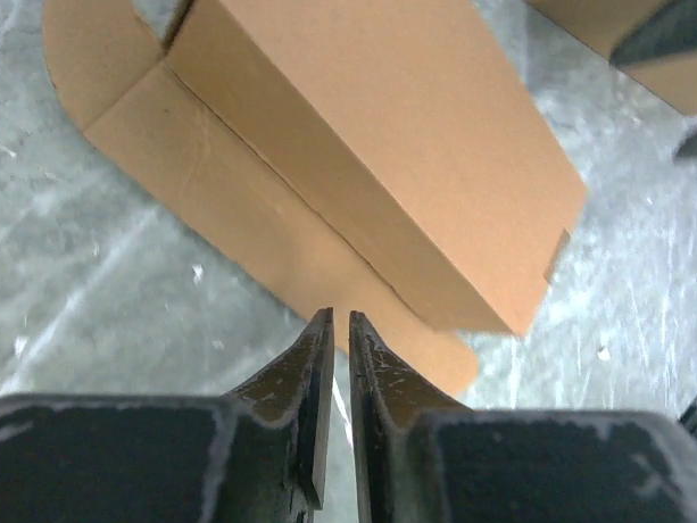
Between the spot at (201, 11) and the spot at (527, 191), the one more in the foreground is the spot at (201, 11).
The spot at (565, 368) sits 313 mm from the camera.
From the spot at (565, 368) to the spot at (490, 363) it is 82 mm.
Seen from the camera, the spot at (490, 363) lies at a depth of 268 mm.
